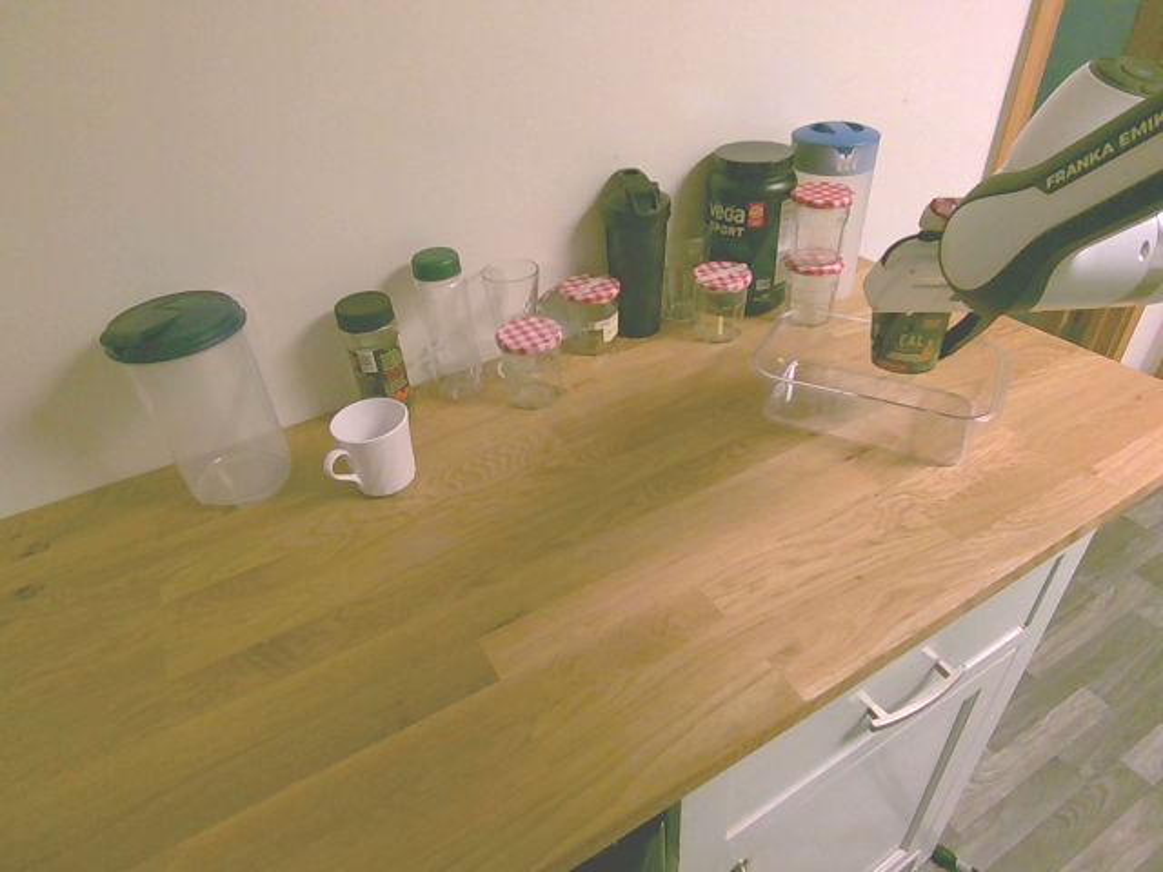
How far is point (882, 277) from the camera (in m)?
0.676
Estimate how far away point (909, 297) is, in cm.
68.5
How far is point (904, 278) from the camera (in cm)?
66.0
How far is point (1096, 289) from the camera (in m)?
0.497
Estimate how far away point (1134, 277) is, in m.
0.492
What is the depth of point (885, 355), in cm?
78.7
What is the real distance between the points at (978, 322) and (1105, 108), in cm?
27.2
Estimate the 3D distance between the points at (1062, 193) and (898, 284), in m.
0.225
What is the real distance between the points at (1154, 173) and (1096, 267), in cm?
10.5
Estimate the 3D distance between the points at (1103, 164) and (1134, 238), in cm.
9.6
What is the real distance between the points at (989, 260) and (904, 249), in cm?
16.2
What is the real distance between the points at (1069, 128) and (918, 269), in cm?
15.7
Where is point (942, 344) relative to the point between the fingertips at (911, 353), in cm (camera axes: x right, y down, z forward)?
3.3, -1.0, -0.4
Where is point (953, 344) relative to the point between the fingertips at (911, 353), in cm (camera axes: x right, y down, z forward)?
3.5, -0.7, -2.4
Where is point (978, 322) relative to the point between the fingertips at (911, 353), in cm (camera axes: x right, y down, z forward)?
4.0, -2.5, -6.5
